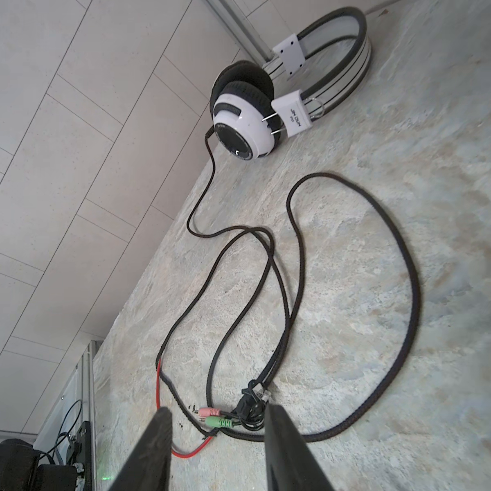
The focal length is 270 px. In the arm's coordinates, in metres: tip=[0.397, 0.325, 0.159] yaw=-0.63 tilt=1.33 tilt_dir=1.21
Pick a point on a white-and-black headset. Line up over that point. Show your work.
White-and-black headset: at (247, 121)
Spot straight below the gripper: (383, 468)
Gap right in the image ≈ 0.000 m
Gap up in the image ≈ 0.336 m
Image right, in the arm's axes = (cos(yaw), sin(yaw)) = (cos(-0.63), sin(-0.63)) = (0.808, -0.589)
Image up, in the arm's axes = (-sin(yaw), cos(yaw)) = (0.589, 0.808)
Move = gap right × image right + gap up × image up = 0.000 × (0.808, -0.589) + 0.336 × (0.589, 0.808) = (0.198, 0.271) m
Goal = tip + move = (0.397, 0.325) + (0.198, 0.271) = (0.595, 0.596) m
Distance to move = √(0.198² + 0.271²) = 0.336 m
Lined up to begin with (within 0.02 m)? 0.336 ≥ 0.02, so no
